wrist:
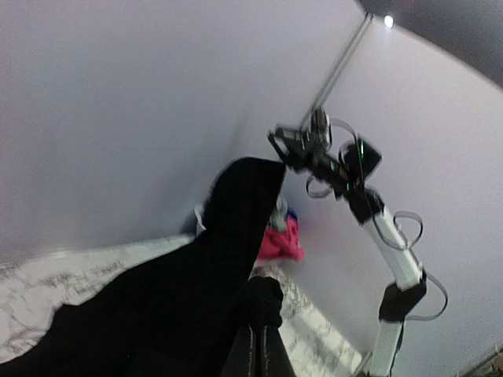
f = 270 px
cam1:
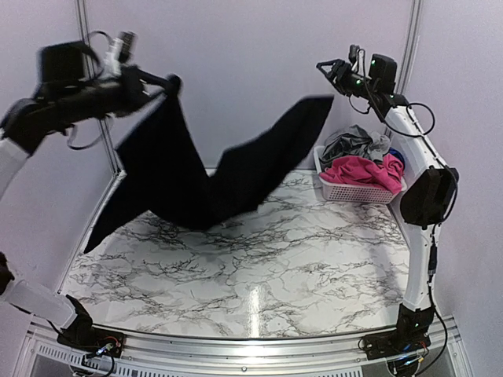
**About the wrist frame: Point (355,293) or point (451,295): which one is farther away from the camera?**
Point (355,293)

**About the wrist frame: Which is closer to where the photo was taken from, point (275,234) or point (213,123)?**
Point (213,123)

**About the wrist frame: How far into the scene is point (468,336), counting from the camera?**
Roughly 0.557 meters

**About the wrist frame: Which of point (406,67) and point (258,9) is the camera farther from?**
Point (406,67)

